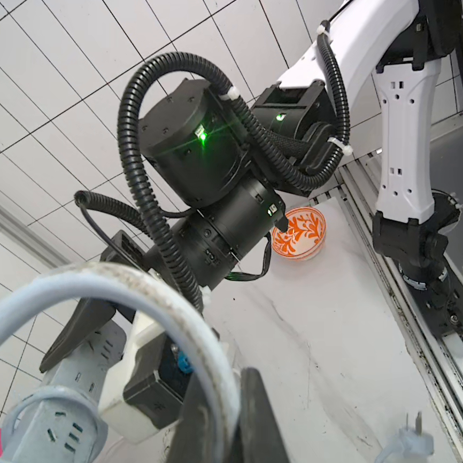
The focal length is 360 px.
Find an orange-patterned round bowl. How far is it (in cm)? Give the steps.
Pixel: (298, 243)
Opposite edges: (299, 207), (299, 260)
Apparent size = 260 - 207 = 53 px
True size ≈ 9.8 cm
Depth = focal length * true size / apparent size = 360 * 9.8 / 53 = 66.6 cm
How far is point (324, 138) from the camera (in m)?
0.294
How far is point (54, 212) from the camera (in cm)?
82.2
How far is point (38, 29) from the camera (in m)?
0.590
